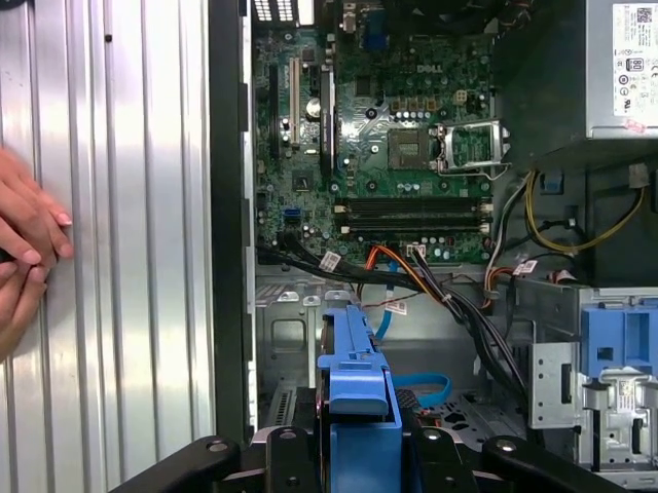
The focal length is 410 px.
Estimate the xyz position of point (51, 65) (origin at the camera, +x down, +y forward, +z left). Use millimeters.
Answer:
(-202, 434, 297)

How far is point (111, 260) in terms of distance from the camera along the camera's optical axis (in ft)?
1.443

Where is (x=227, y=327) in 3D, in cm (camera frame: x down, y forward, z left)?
(4.9, 26.7, 6.5)

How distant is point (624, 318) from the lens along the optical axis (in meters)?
0.272

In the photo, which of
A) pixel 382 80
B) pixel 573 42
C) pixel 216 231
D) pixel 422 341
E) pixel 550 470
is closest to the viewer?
pixel 550 470

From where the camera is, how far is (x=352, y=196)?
42.3 centimetres

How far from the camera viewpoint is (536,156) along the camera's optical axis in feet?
1.153

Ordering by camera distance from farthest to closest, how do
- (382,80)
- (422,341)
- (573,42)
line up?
(422,341)
(382,80)
(573,42)

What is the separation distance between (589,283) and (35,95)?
2.036ft

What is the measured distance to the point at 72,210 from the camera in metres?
0.438

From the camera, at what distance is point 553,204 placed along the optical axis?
0.438 metres

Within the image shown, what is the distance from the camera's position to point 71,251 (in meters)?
0.432

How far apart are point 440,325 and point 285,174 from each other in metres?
0.234

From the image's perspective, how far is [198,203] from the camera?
0.439m

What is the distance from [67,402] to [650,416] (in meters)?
0.540

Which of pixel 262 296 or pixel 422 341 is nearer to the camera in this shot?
pixel 262 296

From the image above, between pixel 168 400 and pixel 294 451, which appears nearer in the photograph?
pixel 294 451

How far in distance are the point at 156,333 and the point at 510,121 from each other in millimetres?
427

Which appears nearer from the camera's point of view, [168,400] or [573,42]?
[573,42]

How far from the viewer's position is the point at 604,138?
284 mm

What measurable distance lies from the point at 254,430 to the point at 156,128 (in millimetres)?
331

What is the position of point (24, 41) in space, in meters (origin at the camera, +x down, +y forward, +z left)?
(-0.227, 0.433, 0.326)

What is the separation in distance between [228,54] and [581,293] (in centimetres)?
29.0
